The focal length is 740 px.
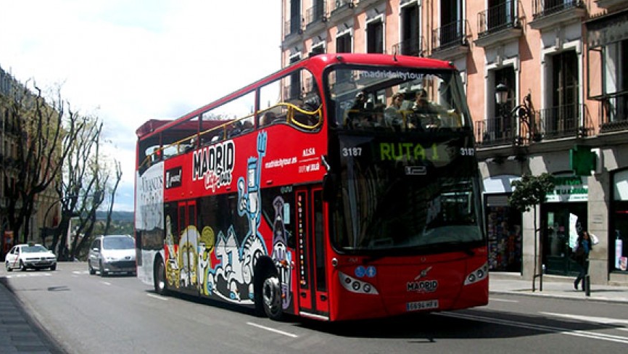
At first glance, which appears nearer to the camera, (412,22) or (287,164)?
(287,164)

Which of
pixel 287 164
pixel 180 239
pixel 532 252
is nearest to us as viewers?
pixel 287 164

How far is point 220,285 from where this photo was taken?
50.4 ft

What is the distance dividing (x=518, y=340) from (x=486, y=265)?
4.87 feet

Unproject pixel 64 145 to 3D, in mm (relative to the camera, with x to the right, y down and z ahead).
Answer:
(-21555, -2730, 64229)

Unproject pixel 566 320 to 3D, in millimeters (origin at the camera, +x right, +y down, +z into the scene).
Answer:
(4307, 2453, 12661)

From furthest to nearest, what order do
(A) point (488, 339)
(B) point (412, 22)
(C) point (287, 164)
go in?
1. (B) point (412, 22)
2. (C) point (287, 164)
3. (A) point (488, 339)

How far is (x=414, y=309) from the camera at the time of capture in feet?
35.1

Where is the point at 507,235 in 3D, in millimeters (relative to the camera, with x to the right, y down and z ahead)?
(7429, 2244, 28554)

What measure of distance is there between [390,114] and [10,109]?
64.2 meters

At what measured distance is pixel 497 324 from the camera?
11.9m

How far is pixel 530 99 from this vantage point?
26.1 meters

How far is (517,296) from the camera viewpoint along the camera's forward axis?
20.4 meters

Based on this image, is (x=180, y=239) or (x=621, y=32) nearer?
(x=180, y=239)

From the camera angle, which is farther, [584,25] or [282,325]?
[584,25]

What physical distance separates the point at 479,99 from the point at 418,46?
14.4 ft

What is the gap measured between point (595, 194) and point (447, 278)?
14.5 metres

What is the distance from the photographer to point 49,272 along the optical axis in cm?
3752

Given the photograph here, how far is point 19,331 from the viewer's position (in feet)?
39.5

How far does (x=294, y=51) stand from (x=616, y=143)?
905 inches

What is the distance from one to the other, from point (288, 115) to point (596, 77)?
14.5 m

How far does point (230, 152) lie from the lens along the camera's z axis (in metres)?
14.8

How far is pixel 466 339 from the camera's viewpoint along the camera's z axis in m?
10.3
